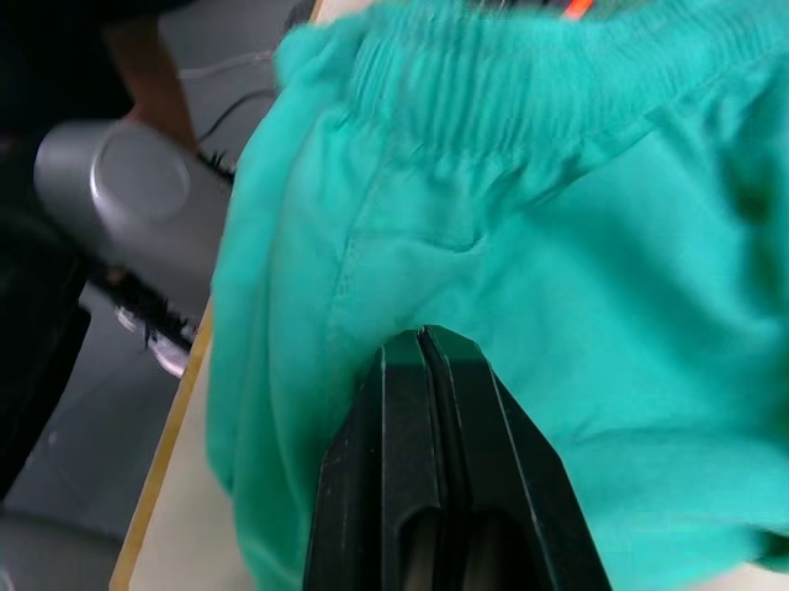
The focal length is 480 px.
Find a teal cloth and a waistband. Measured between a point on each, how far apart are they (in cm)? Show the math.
Teal cloth: at (540, 185), depth: about 10.0 cm
Waistband: at (470, 80), depth: about 9.6 cm
Offset in the image plane: about 2.5 cm
Depth offset = 10.0 - 9.6 = 0.4 cm
Straight-line distance = sqrt(offset in the image plane^2 + depth offset^2) = sqrt(2.5^2 + 0.4^2) = 2.5 cm
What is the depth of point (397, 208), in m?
0.097
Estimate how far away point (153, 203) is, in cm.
31.2
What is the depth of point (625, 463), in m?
0.091
